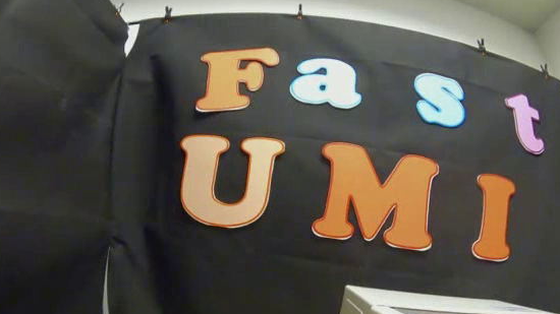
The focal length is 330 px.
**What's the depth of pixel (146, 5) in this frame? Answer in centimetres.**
roughly 134.1 cm

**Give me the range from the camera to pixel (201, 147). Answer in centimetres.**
roughly 99.7 cm

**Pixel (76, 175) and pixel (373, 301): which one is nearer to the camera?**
pixel (373, 301)

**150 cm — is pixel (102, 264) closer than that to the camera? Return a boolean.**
true

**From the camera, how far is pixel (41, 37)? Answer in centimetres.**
roughly 65.0 cm

